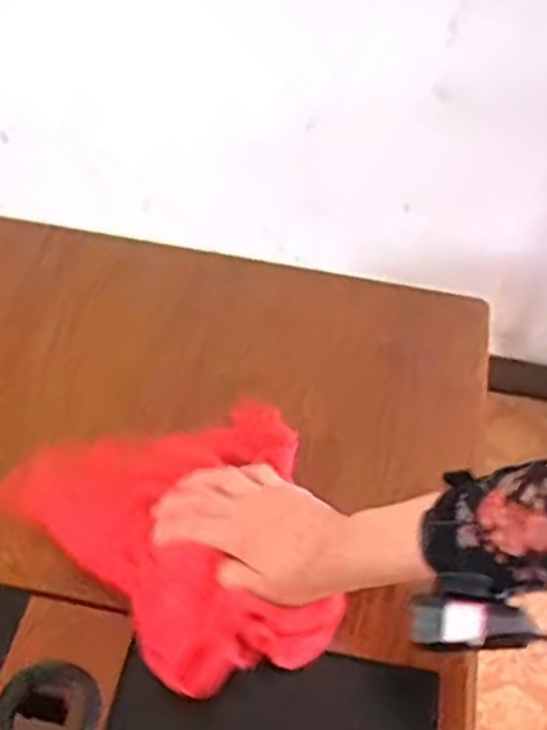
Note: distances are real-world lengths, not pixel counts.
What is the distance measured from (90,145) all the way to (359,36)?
60.3 centimetres

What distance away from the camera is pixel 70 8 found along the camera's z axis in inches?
58.16

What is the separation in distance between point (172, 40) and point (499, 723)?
1291 millimetres

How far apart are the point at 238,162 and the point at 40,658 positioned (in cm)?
134.5

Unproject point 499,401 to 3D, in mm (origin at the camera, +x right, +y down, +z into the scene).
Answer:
(485, 79, 1751)

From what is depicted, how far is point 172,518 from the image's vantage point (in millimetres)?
585

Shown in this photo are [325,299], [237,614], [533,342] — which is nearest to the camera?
[237,614]

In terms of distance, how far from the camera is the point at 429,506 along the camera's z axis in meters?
0.51

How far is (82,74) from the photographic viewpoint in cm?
156.7

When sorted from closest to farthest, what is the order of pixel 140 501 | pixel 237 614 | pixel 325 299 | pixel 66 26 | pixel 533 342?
pixel 237 614, pixel 140 501, pixel 325 299, pixel 66 26, pixel 533 342

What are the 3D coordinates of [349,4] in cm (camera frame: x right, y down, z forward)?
(11.9, -56.4, 132.2)

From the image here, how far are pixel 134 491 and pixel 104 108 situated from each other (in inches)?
47.09

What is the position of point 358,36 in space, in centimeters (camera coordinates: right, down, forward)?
(14.1, -54.3, 139.3)

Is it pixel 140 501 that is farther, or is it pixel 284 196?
pixel 284 196

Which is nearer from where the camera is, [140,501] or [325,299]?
[140,501]

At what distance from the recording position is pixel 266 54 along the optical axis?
1.51 m

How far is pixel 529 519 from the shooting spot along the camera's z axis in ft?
1.48

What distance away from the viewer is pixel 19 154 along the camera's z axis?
1.66 meters

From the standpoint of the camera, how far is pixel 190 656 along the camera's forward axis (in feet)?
1.73

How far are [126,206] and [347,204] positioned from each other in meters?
0.48

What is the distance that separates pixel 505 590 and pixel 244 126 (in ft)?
4.42

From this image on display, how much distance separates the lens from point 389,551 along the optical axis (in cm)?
51.4
